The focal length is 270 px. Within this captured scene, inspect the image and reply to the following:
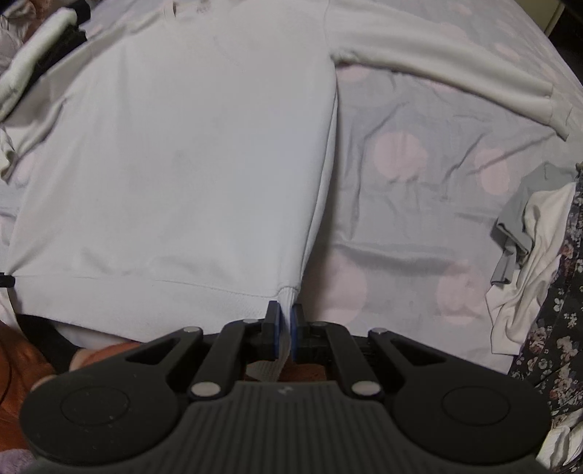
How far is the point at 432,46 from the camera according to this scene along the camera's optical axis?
0.321 m

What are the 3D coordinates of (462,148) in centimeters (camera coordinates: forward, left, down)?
(27.8, -22.4, -12.3)

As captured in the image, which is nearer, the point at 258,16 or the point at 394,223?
the point at 394,223

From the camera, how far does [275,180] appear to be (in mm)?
289

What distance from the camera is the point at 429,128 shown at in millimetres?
289

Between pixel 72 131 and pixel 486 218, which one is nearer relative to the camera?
pixel 486 218

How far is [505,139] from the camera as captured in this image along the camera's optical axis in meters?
0.273

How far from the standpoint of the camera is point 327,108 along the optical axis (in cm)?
29.9

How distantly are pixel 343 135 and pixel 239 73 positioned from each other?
7.24 inches

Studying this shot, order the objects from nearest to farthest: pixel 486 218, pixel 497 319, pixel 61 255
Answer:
pixel 497 319 < pixel 486 218 < pixel 61 255

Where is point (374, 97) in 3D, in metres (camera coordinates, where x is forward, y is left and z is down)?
(0.305, -0.115, -0.192)

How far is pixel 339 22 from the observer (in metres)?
0.344

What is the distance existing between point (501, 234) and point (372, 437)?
1.008 ft

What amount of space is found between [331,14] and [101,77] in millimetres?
459

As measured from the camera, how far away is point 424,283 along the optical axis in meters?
0.247

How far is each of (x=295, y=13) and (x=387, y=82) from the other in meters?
0.234

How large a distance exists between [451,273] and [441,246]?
3.0 centimetres

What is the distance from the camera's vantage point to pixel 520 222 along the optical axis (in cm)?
20.9

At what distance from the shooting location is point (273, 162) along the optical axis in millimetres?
296

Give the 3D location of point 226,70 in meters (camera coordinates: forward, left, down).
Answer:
(0.339, 0.089, -0.261)

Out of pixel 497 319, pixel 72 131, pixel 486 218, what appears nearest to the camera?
pixel 497 319

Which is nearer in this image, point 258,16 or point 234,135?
point 234,135

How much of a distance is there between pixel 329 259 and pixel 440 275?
119 millimetres
